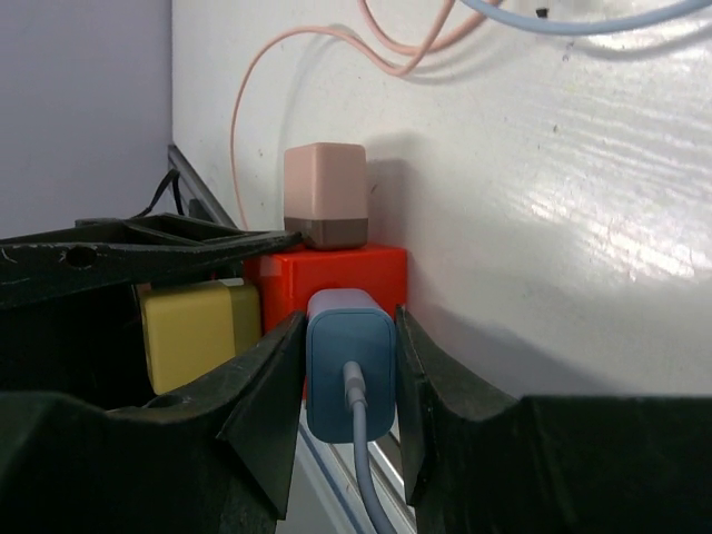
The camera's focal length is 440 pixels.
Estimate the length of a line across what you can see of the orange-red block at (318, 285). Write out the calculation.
Physical span: about 6.3 cm
Edges: (260, 292), (406, 276)
Span in the image = sqrt((406 - 260)^2 + (292 - 276)^2) = 147 px
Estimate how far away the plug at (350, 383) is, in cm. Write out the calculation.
Physical span: about 4.9 cm
Edges: (350, 289), (350, 442)
Span in the image = 442 - 289 = 153 px
Depth = focal length * physical span / span in the image = 440 * 4.9 / 153 = 14.1 cm
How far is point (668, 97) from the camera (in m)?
0.103
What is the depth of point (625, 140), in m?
0.112
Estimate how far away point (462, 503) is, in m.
0.059
